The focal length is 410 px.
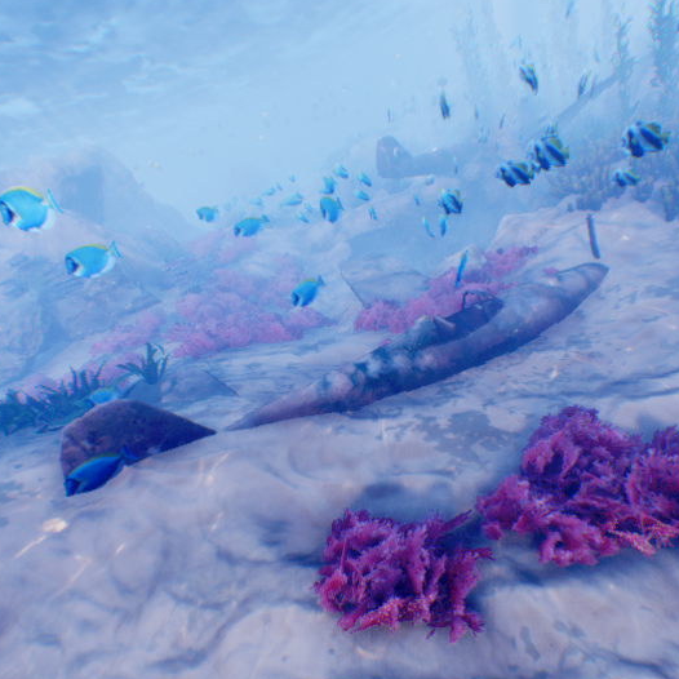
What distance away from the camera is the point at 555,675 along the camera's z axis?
3.05 metres

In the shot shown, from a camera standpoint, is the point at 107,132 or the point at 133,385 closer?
the point at 133,385

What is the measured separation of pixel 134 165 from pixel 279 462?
33.1 meters

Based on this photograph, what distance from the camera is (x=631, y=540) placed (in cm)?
365

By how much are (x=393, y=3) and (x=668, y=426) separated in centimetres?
4947

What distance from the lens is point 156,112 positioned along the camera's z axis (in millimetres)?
41979

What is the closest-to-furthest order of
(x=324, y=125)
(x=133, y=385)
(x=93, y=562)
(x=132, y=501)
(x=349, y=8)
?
(x=93, y=562), (x=132, y=501), (x=133, y=385), (x=349, y=8), (x=324, y=125)

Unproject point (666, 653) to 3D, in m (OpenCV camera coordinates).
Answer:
(2.61, 2.51, 3.05)

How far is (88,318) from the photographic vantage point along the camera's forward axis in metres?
15.4

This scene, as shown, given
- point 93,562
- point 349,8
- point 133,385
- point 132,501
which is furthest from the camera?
point 349,8

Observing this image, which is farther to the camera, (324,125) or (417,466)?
(324,125)

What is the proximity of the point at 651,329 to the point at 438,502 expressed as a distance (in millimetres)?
5062

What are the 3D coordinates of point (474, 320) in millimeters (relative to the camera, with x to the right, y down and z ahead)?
(2650, -340, 8033)

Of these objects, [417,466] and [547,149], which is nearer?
[417,466]

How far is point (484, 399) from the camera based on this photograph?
6411 mm

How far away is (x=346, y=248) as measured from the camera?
2133 centimetres

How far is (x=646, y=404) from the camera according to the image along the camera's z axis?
5.52 meters

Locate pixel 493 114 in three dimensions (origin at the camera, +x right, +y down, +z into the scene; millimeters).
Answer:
(11070, -15957, 30196)

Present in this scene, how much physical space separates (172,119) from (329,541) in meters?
54.4

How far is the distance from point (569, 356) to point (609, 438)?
279cm

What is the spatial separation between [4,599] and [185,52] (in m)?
33.6

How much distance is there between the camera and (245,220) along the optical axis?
25.9 feet

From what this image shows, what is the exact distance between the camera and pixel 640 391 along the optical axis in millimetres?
5761
